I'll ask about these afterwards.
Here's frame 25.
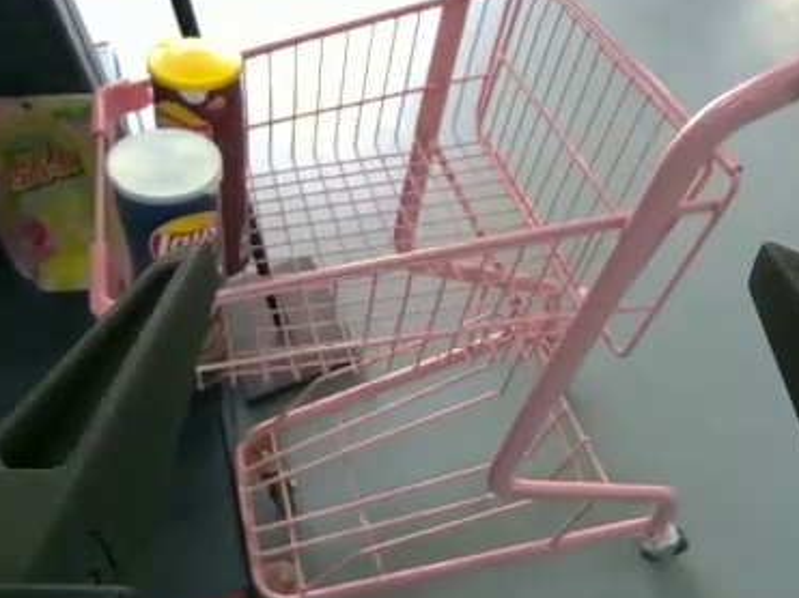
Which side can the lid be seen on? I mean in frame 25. left
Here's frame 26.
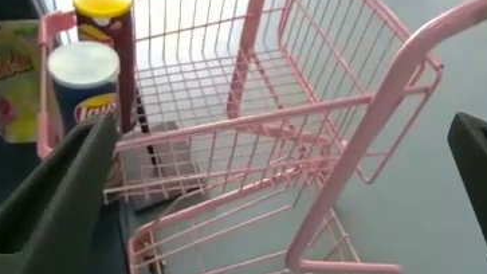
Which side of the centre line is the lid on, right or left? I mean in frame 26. left
